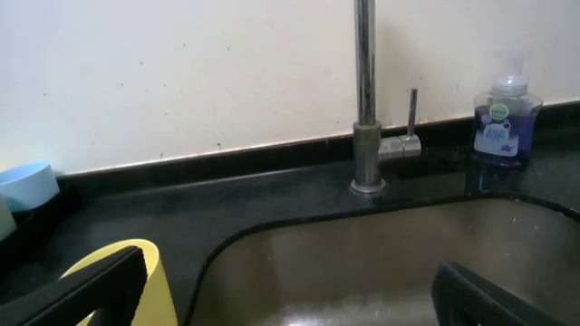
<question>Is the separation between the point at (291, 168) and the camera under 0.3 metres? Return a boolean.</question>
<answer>False</answer>
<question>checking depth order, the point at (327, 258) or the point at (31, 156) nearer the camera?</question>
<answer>The point at (327, 258)</answer>
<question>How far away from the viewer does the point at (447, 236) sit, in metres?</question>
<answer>0.405 metres</answer>
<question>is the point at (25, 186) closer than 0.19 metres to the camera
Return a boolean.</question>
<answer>False</answer>
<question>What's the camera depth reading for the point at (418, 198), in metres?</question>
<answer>0.392 metres</answer>
